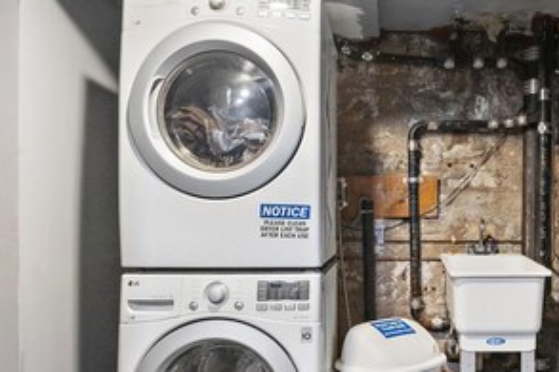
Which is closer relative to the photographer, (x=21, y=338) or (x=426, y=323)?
(x=21, y=338)

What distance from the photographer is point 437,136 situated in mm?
2506

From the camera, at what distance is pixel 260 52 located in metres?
1.63

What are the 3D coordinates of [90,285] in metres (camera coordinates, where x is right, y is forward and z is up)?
(-0.71, 2.20, -0.39)

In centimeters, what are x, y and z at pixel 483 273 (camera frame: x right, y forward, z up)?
(81, 189, -35)

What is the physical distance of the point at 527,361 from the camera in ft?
6.23

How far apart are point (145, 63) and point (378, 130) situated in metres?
1.24

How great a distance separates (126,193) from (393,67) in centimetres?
149

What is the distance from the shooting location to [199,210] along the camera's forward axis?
1.68m

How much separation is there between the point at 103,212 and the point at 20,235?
489mm

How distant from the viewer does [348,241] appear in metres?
2.55

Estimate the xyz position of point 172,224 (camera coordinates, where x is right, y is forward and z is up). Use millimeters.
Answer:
(-310, 1690, -121)

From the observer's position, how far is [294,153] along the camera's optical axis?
163cm

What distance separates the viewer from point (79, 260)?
214 cm

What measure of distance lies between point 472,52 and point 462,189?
0.69 metres

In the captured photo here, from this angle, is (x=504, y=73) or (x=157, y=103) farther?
(x=504, y=73)

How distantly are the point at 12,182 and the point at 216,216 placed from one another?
26.5 inches

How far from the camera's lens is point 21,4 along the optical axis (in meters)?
1.87

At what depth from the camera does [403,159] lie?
2.52 metres

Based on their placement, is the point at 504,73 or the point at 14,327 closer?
the point at 14,327

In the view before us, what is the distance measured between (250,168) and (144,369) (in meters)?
0.69
